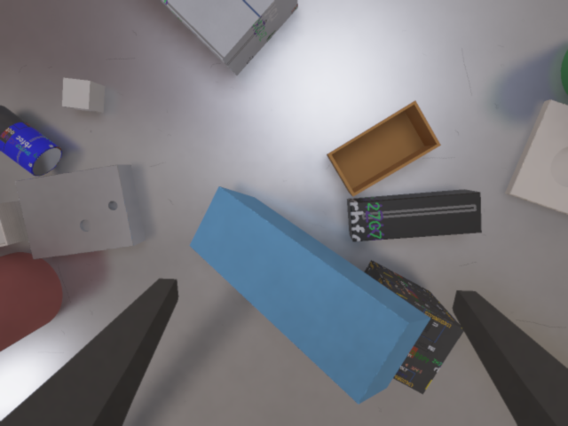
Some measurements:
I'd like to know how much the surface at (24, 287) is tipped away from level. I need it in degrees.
~90 degrees
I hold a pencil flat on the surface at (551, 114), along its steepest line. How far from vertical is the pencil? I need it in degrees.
~89 degrees
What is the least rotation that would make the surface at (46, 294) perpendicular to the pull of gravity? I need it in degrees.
~90 degrees
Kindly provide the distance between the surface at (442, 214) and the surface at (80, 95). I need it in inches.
~12.4 inches
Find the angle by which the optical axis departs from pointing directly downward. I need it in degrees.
~9 degrees
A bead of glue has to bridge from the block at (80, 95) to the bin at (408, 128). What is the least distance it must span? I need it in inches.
~8.1 inches
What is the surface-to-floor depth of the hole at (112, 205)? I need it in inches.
~0.3 inches
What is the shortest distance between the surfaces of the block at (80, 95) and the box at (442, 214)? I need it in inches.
~9.2 inches
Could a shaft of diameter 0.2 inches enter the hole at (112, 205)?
yep
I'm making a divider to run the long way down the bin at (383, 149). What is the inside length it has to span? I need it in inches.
~2.9 inches
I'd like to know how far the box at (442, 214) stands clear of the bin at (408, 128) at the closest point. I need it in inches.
~0.2 inches
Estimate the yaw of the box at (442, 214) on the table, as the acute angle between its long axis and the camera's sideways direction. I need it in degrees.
~5 degrees
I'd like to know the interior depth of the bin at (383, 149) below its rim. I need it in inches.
~1.3 inches
